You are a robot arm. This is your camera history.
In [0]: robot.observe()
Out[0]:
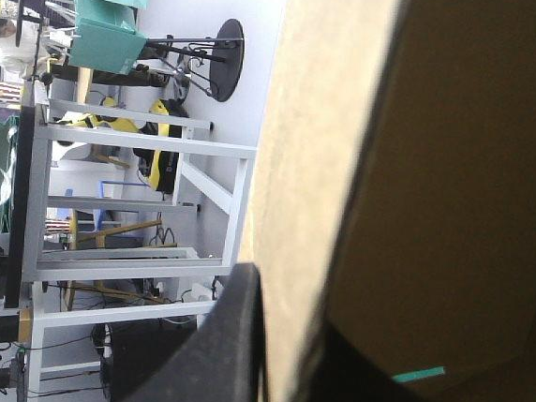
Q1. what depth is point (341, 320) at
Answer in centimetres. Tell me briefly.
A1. Depth: 20.8 centimetres.

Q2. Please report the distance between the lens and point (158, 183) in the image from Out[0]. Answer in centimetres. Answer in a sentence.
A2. Its depth is about 374.3 centimetres.

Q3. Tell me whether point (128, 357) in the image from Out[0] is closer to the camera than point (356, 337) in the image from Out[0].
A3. No

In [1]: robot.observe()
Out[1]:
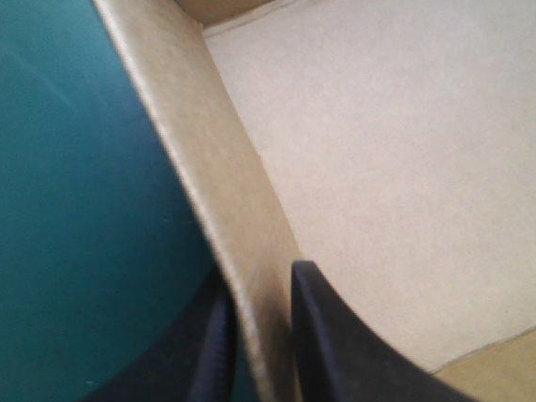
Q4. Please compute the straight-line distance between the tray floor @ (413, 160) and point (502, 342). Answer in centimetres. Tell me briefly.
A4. Close to 8.4 centimetres.

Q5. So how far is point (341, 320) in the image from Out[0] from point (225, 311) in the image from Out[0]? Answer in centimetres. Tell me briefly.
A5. About 12.7 centimetres apart.

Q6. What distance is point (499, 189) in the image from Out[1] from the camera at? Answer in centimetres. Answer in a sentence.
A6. The depth is 19.7 centimetres.

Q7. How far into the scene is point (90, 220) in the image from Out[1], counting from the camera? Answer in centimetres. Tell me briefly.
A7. Depth: 18.8 centimetres.

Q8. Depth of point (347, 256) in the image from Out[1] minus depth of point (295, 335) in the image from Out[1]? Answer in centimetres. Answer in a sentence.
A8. It's 8.2 centimetres farther away.

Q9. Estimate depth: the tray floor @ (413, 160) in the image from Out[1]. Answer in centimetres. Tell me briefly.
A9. Depth: 19.4 centimetres.

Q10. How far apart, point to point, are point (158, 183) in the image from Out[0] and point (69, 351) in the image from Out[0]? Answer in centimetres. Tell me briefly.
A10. About 166.2 centimetres.

